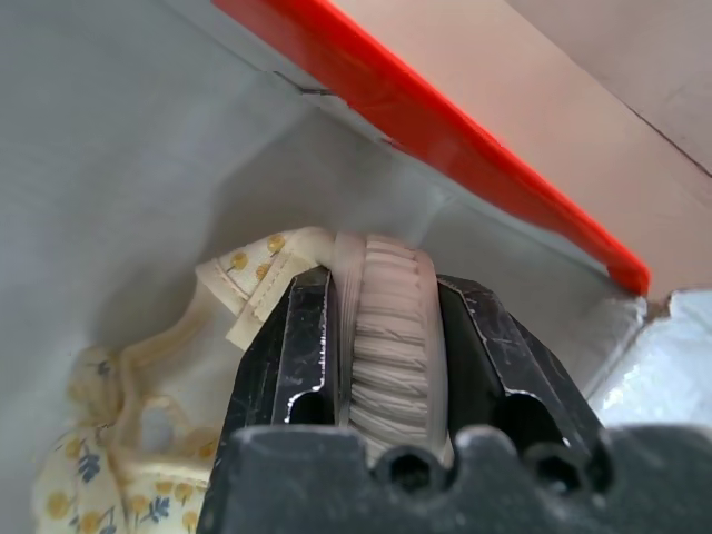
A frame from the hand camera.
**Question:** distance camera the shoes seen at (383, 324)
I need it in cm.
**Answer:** 8.1cm

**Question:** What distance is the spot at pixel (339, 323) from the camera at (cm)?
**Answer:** 8.2cm

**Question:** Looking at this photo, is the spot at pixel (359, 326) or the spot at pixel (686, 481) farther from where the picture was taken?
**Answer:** The spot at pixel (359, 326)

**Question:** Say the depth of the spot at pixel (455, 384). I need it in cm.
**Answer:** 7.5cm

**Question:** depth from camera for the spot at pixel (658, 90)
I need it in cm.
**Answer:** 13.2cm

